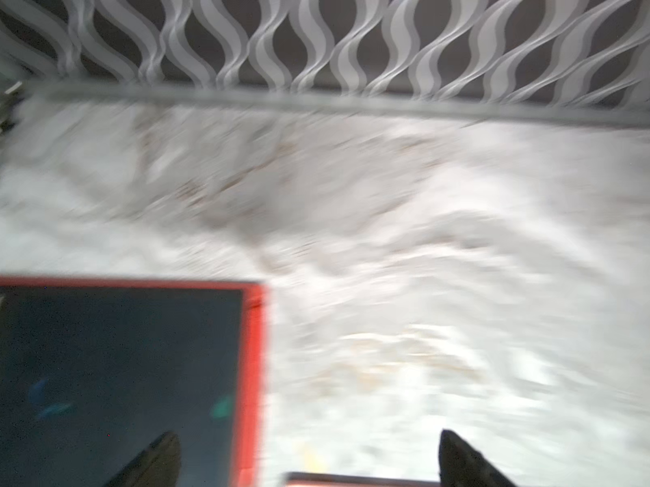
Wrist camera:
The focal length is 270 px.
Q: How far off is the spot at pixel (15, 404) from whoever took this picture, in centimeters?
A: 21.5 cm
Q: Work out how far the spot at pixel (96, 17) is from the camera's viewpoint. Measure in centimeters.
A: 25.2 cm
Q: Depth reading at the spot at pixel (98, 125), in centimeters?
A: 27.5 cm
Q: What's the distance from my viewpoint to the spot at pixel (92, 141), in centimeters?
A: 27.0 cm
Q: is the camera less than 20 cm away from the spot at pixel (515, 69)
True or false?
A: false
Q: How far away does the spot at pixel (150, 338) sit from the point where this was shot, in centimeters?
A: 22.7 cm
Q: From where this photo was taken, how far away is the spot at pixel (308, 89), in centimeters?
A: 31.4 cm
